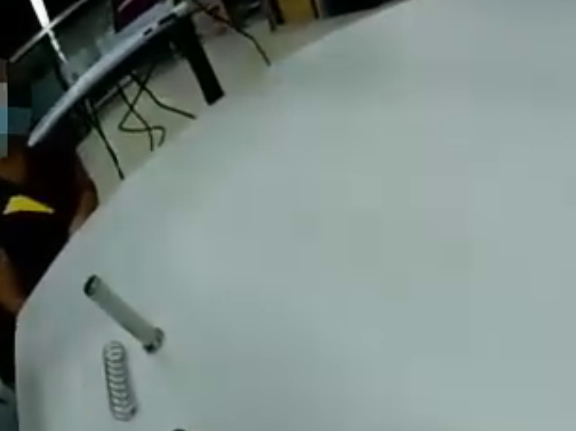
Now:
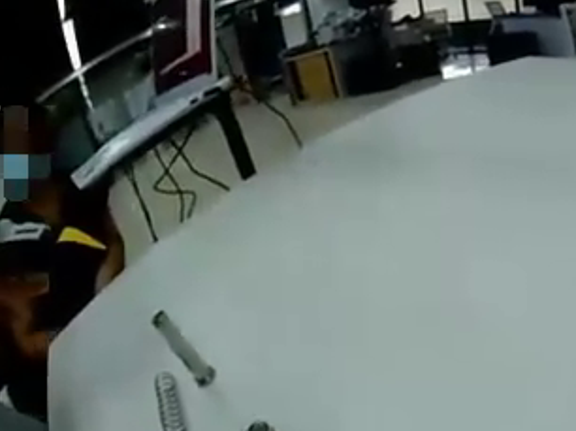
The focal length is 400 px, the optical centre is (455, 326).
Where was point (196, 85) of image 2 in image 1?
[152, 15]
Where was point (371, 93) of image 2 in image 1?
[353, 12]
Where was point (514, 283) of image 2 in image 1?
[509, 210]
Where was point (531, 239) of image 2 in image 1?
[529, 157]
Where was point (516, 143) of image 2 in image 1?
[509, 51]
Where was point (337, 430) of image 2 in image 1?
[294, 406]
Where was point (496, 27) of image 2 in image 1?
out of view
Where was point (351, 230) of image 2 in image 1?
[314, 152]
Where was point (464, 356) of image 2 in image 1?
[446, 307]
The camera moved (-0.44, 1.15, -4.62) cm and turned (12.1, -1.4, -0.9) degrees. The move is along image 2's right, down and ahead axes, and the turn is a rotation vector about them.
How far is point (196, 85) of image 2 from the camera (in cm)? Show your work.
Same point in image 1: (152, 15)
Lens distortion: too large to triangulate
Depth ~ 42.7 cm
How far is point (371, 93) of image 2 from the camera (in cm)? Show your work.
Same point in image 1: (353, 12)
Lens distortion: too large to triangulate
Depth ~ 411.1 cm
